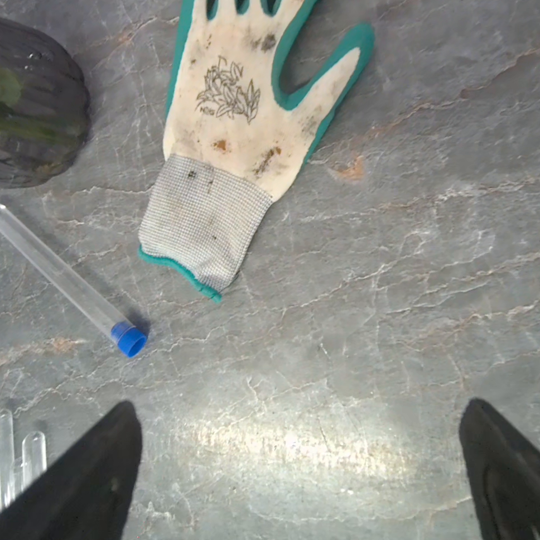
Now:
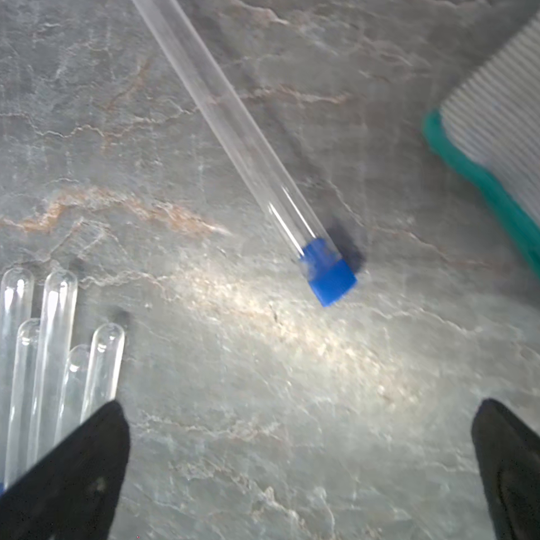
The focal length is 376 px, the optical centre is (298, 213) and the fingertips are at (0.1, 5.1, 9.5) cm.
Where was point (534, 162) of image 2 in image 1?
[179, 246]
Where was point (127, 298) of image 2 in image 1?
[42, 411]
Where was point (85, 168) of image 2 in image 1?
[5, 338]
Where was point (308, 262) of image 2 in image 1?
[119, 337]
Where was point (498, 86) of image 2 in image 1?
[153, 221]
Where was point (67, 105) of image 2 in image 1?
out of view
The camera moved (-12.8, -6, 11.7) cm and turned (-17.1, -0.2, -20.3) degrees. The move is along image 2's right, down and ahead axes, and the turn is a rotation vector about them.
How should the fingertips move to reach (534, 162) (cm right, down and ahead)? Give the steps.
In image 1: (179, 246)
Lens distortion: small
Without the rotation = (179, 246) rotated by (17.1, 0.2, 20.3) degrees = (192, 90)
Disparity in x = 192 - 534 = -342 px
Pixels from centre = 192 - 298 = -106 px
Depth = (focal length * move right - pixels from centre * move ahead) / disparity = (376 * (-12.8) - (-106) * 11.7) / (-342) = (-4812.8 - (-1240.2)) / (-342) = -3572.6 / (-342) = 10.4 cm
Right of the camera = (x - centre x) * depth / focal length = (534 - 298) * 10.4 / 376 = 6.5 cm
Down from the camera = (y - centre y) * depth / focal length = (162 - 213) * 10.4 / 376 = -1.4 cm
From the fingertips = (right, down, depth) - fingertips = (6.5, -1.4, 10.4) - (0.1, 5.1, 9.5) = (6.4, -6.5, 0.9) cm
Between the fingers? no
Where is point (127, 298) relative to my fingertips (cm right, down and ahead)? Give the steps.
In image 1: (42, 411)
Lens distortion: small, but non-square pixels can throw off triangulation
Estimated depth ~ 18.0 cm
Right of the camera ~ -8.2 cm
Down from the camera ~ 3.8 cm
From the fingertips = (right, down, depth) - fingertips = (-8.2, 3.8, 18.0) - (0.1, 5.1, 9.5) = (-8.3, -1.3, 8.5) cm
Between the fingers? no
